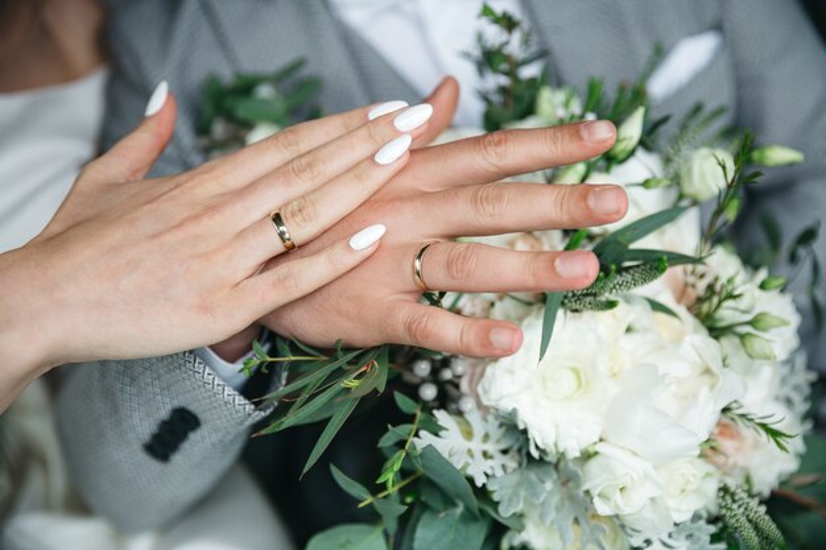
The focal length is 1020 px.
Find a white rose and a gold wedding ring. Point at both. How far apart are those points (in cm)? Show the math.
White rose: pixel (556, 384), depth ≈ 48.7 cm
Gold wedding ring: pixel (420, 265), depth ≈ 51.8 cm
Offset in the image plane ≈ 8.7 cm
Depth offset = 51.8 - 48.7 = 3.1 cm
Straight-line distance = √(offset in the image plane² + depth offset²) = √(8.7² + 3.1²) = 9.2 cm
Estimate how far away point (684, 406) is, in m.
0.49
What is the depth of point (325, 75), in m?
0.76
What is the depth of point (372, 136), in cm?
55.4
